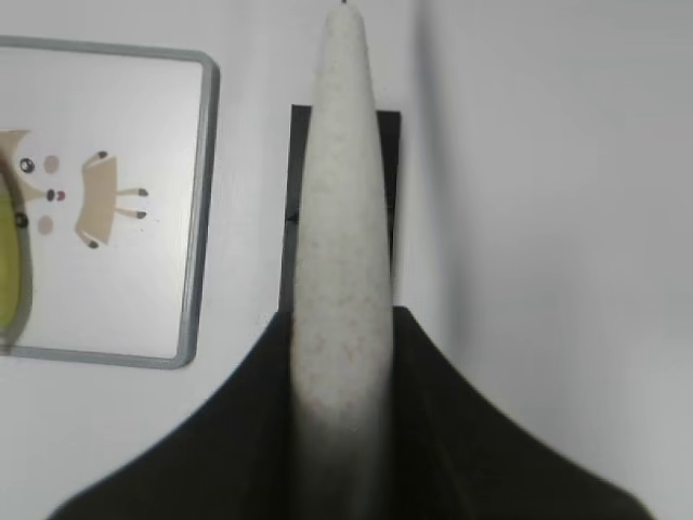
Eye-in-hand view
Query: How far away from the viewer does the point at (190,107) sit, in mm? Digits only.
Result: 380
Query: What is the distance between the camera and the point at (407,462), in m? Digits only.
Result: 0.086
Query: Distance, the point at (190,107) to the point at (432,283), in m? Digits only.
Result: 0.215
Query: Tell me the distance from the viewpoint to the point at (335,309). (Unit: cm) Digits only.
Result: 9.2
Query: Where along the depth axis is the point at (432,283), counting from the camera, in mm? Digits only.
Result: 386
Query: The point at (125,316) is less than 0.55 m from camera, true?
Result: yes
